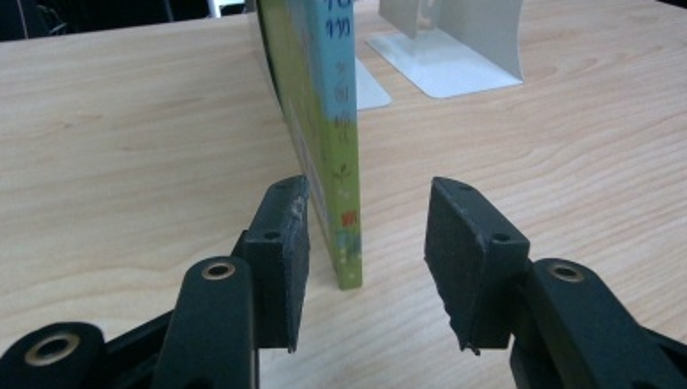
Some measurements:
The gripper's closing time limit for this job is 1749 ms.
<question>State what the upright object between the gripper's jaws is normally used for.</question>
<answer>It is a book, which is normally used for reading.</answer>
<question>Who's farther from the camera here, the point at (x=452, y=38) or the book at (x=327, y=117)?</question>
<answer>point at (x=452, y=38)</answer>
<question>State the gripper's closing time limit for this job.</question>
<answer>1749 ms</answer>
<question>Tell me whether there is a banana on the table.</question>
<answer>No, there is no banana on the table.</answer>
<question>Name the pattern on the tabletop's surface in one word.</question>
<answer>Woodgrain</answer>
